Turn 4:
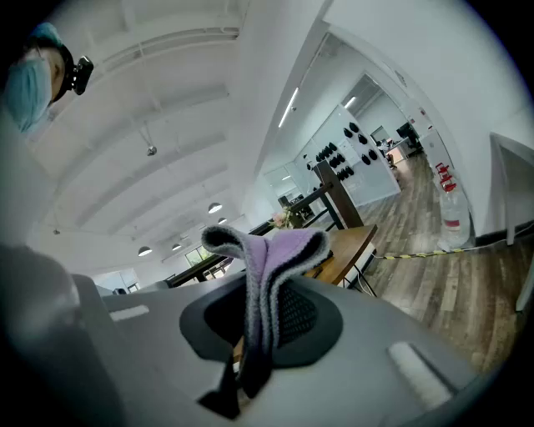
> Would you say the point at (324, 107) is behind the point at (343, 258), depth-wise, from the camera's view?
yes
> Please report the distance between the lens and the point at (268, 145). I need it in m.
2.57 m
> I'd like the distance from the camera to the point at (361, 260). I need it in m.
1.45 m
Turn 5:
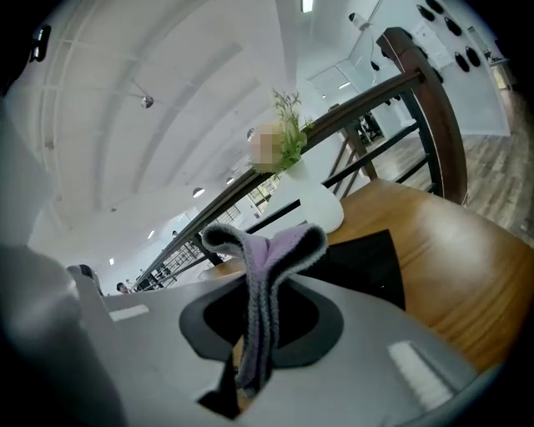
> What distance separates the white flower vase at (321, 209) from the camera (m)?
0.33 m
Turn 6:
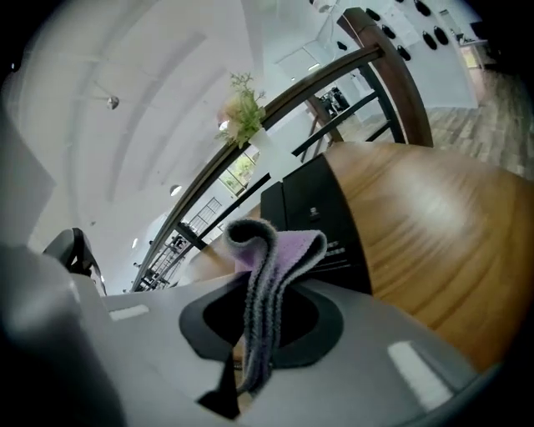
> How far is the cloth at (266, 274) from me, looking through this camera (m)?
0.08 m
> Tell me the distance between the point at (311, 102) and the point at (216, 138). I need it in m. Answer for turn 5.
3.73 m
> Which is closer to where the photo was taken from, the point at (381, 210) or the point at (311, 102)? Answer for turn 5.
the point at (381, 210)
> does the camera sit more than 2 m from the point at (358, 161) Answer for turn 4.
yes
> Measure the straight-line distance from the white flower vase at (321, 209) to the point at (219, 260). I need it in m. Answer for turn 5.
0.74 m
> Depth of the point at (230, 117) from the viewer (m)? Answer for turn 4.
2.90 m
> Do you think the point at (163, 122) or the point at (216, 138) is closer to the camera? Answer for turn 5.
the point at (163, 122)
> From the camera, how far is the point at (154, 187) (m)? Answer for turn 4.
3.61 m
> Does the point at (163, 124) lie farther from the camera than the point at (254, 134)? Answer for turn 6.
yes
